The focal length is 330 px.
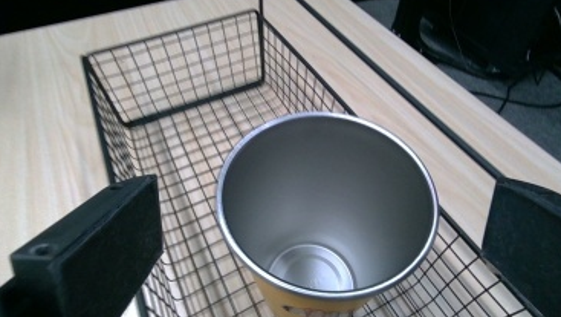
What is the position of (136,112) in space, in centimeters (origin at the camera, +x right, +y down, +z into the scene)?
(-14.0, -4.5, 32.6)

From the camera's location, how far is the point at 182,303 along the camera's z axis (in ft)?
0.70

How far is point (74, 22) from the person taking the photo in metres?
0.43

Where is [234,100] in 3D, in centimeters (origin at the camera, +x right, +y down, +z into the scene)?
(-4.6, -5.8, 33.5)

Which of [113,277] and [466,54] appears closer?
[113,277]

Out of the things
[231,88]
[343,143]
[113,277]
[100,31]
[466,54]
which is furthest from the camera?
[466,54]

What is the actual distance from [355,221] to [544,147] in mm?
1307

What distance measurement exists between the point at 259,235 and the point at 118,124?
7.42 inches

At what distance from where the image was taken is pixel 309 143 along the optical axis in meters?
0.17

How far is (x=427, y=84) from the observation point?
1.149 feet

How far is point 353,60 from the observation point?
0.38m

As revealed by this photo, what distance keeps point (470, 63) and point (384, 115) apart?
138.3cm

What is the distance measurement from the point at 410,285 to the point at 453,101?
0.20 meters

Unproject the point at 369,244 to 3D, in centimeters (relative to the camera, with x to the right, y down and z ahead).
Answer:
(5.2, 5.0, 19.2)

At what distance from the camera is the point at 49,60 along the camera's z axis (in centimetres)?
38.2

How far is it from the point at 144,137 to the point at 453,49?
1561 millimetres

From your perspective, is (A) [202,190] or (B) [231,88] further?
(B) [231,88]

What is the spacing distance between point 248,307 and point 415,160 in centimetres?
14.0

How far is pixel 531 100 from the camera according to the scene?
1308mm

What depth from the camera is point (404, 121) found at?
1.035ft

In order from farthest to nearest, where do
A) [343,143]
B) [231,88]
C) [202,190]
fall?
[231,88] > [202,190] > [343,143]

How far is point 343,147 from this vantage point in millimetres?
167

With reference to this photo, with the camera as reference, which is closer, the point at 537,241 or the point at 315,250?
the point at 537,241
